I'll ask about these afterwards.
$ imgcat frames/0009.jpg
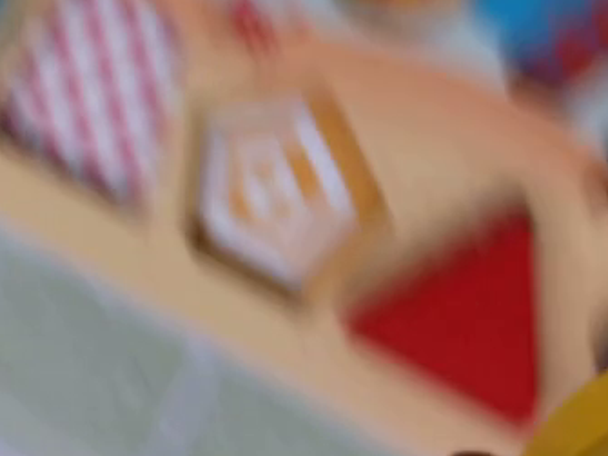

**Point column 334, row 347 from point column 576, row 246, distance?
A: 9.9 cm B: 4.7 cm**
B

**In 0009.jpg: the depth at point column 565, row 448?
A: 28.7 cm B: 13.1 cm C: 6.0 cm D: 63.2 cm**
B

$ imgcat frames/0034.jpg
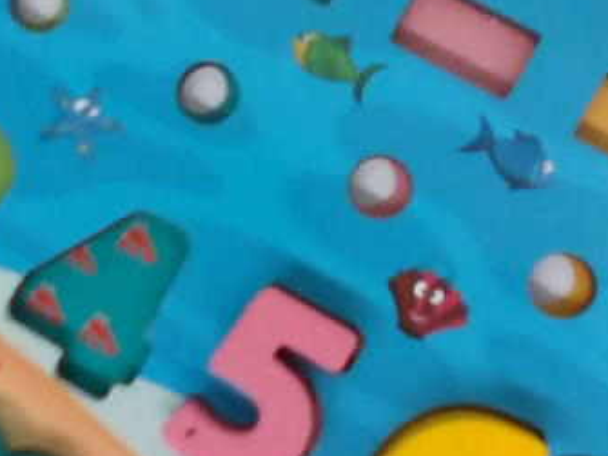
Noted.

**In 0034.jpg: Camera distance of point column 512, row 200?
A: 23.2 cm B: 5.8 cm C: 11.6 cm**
A

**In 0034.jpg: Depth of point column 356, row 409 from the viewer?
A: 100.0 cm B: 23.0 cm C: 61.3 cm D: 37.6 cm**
B

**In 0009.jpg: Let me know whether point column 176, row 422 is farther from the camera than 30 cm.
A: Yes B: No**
B

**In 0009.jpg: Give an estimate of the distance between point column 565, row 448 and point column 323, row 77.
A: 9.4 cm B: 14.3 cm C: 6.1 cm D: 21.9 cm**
A

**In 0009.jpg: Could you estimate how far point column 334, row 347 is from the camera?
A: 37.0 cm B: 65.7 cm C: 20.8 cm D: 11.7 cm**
C

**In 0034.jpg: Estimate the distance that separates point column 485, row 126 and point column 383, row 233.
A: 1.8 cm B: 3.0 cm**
B

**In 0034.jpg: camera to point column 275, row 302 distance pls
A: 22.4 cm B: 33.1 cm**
A

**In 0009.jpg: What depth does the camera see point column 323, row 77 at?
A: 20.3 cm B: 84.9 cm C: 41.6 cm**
A

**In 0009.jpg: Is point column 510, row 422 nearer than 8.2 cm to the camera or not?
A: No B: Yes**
A

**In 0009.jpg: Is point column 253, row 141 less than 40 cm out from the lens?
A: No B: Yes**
B

